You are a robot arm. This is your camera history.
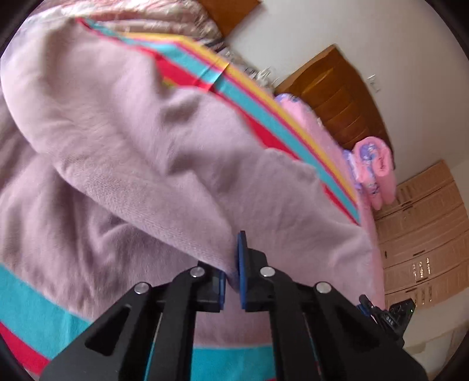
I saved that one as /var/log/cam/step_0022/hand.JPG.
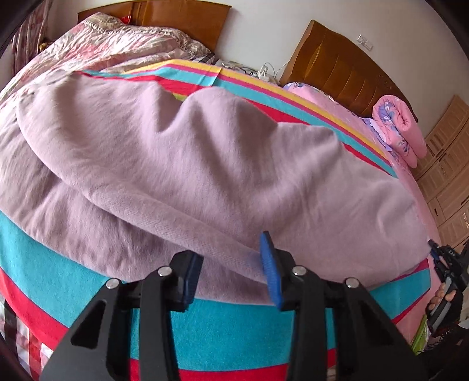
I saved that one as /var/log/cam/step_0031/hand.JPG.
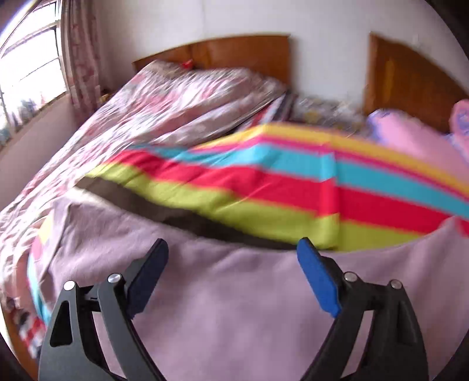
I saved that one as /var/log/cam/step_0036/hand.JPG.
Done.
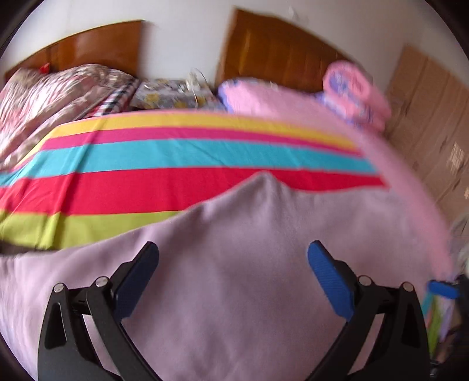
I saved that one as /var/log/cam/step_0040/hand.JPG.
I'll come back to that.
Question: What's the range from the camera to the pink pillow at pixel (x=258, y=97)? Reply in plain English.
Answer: The depth is 0.816 metres.

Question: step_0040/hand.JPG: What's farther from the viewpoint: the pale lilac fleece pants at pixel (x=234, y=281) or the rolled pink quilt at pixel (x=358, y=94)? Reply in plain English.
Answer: It would be the rolled pink quilt.

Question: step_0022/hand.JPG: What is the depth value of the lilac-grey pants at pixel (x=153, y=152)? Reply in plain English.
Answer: Somewhere near 0.132 metres.

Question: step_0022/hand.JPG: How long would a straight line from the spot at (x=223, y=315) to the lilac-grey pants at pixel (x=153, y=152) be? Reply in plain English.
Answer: Somewhere around 0.146 metres.

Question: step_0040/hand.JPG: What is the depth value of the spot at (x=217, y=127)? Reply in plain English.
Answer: Roughly 0.296 metres from the viewpoint.

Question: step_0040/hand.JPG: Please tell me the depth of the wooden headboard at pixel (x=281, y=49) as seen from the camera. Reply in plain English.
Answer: Roughly 1.010 metres.

